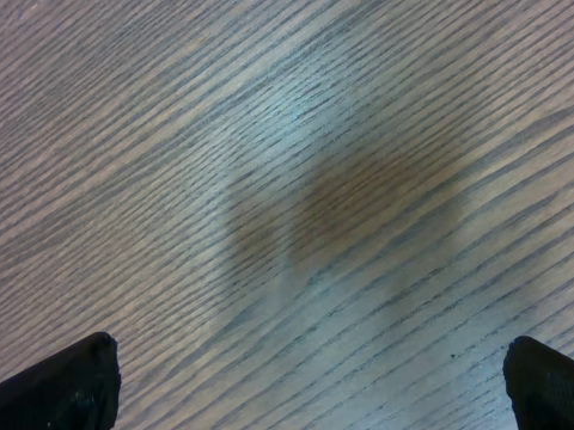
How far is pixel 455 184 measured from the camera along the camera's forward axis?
16.9 cm

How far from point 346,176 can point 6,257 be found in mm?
179

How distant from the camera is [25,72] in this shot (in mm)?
193

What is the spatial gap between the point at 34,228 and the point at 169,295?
76 millimetres

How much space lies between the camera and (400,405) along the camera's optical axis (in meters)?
0.19

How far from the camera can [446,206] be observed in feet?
0.56

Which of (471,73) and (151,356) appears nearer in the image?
(471,73)

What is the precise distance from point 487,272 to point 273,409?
127 millimetres

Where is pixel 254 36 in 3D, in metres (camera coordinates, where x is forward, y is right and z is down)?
(0.173, -0.014, -0.079)

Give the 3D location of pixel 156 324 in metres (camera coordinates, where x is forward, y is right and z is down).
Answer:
(0.204, -0.066, 0.056)

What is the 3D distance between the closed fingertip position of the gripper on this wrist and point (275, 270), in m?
0.10

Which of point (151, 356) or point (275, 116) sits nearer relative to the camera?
point (275, 116)

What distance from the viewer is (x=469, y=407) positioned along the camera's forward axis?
0.605 ft

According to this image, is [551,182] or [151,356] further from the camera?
[151,356]

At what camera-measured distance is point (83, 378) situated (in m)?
0.09

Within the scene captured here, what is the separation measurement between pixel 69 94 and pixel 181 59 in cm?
5.7

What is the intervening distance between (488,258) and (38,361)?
0.24m

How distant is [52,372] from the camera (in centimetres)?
7.7

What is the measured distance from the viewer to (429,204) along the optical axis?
6.77 inches

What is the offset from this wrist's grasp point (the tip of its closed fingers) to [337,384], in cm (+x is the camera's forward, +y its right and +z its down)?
(9.9, 1.8, 5.1)

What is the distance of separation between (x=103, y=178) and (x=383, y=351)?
0.16 metres

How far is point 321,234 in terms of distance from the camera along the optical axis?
182 mm

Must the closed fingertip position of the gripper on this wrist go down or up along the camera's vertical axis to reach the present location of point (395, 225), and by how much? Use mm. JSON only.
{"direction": "up", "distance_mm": 30}

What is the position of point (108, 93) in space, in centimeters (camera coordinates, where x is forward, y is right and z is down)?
(18.8, -8.3, -5.7)

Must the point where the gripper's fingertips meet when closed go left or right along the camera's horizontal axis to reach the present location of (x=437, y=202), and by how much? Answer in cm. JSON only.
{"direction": "right", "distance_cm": 6.0}
